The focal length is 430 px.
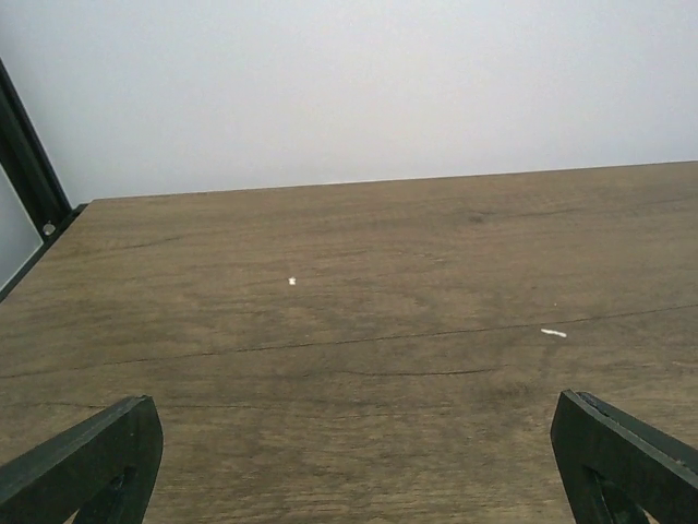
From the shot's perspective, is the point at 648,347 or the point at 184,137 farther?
the point at 184,137

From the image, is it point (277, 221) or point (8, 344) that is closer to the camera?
point (8, 344)

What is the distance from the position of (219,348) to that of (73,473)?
204 millimetres

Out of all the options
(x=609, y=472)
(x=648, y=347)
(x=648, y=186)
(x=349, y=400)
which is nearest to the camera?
(x=609, y=472)

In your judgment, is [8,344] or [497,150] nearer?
[8,344]

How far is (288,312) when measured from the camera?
29.4 centimetres

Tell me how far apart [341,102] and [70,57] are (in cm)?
25.3

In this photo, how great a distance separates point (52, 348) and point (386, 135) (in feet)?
1.15

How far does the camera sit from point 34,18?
36.8cm

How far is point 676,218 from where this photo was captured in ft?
1.24

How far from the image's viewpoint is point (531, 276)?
1.039 ft

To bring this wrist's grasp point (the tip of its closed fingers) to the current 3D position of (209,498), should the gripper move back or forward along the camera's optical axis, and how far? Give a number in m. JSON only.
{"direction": "forward", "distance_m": 0.098}

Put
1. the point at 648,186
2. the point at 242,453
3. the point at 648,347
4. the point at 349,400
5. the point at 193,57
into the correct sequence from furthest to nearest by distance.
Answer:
the point at 648,186, the point at 193,57, the point at 648,347, the point at 349,400, the point at 242,453

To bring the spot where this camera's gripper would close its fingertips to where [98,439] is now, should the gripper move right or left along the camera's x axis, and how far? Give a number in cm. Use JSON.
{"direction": "left", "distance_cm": 4.5}

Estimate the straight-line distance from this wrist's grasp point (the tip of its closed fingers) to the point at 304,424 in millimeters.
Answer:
139

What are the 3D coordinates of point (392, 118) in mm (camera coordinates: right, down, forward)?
(40, -154, 446)

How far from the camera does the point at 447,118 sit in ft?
1.48

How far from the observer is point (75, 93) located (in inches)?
15.95

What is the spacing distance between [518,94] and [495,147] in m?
0.06

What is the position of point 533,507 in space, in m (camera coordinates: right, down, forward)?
(0.079, 0.106, 0.185)

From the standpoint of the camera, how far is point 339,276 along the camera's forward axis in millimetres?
324

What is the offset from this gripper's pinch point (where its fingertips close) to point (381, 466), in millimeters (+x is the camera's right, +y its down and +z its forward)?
(13, 61, 107)

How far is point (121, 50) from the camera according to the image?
38.7cm

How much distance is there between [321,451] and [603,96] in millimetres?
461

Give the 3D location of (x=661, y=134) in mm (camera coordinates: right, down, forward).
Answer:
(353, -150, 484)

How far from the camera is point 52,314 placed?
300mm
